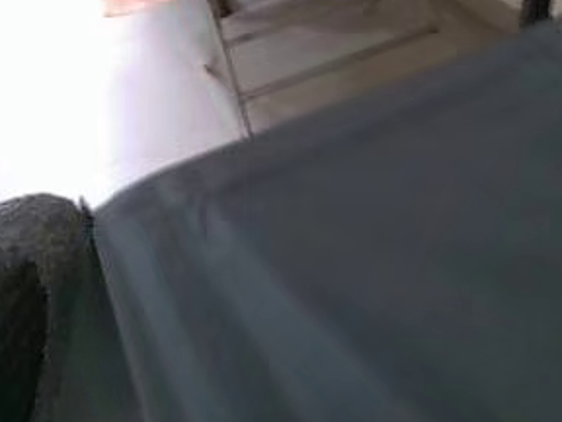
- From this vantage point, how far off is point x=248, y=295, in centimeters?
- 18.1 centimeters
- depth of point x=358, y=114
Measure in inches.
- 8.9 inches
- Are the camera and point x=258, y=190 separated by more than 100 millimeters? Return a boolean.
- True
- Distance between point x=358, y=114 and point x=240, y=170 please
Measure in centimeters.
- 3.8 centimeters
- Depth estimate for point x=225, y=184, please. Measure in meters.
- 0.213 meters
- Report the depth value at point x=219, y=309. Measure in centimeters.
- 18.0 centimeters
